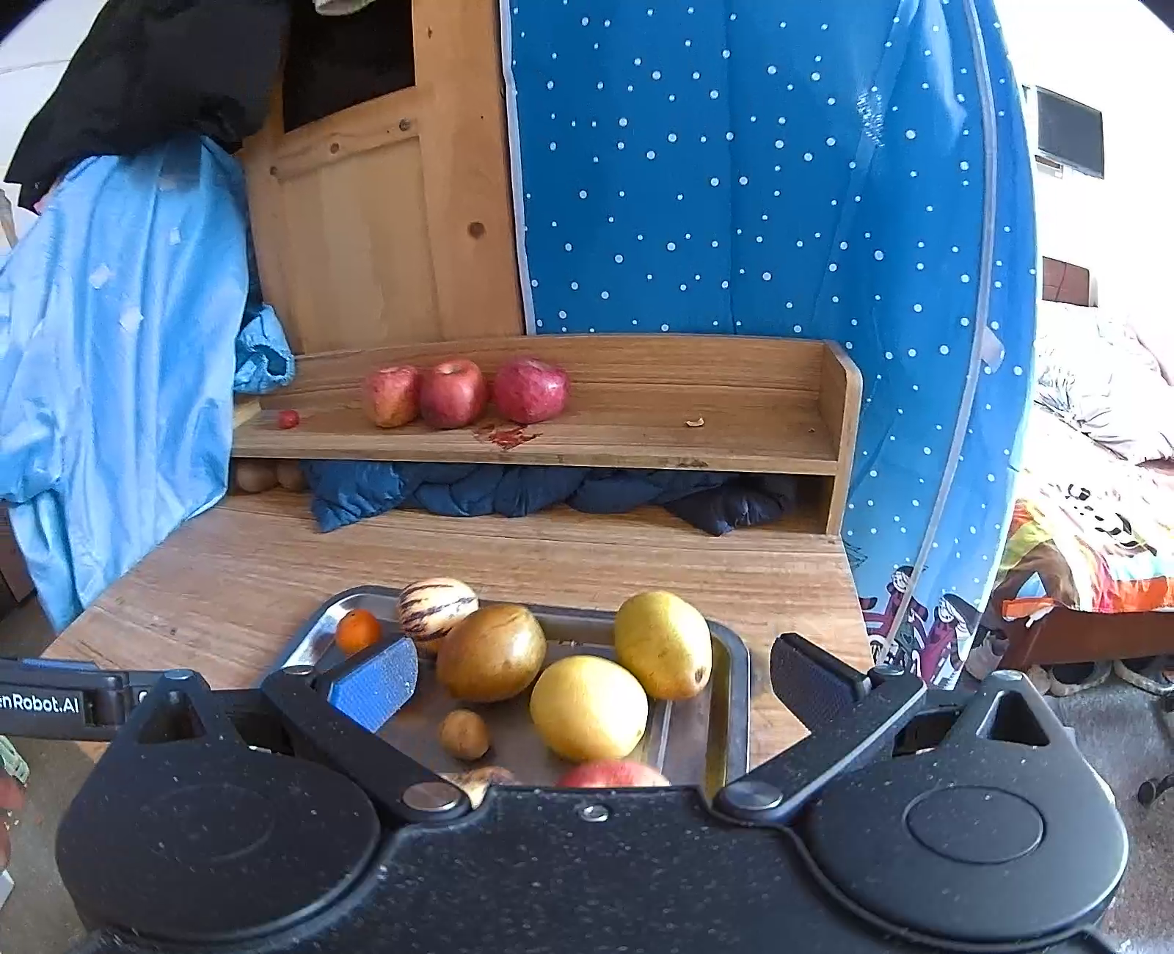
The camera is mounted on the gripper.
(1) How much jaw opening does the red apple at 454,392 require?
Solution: That'd be about 63 mm.
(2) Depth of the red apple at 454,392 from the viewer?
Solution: It's 481 mm away.
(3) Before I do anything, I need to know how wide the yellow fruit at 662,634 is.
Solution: Maybe 53 mm.
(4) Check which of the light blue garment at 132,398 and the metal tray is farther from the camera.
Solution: The more distant is the light blue garment.
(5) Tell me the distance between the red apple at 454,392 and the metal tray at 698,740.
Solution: ~359 mm
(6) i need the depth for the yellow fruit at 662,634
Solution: Depth: 283 mm.
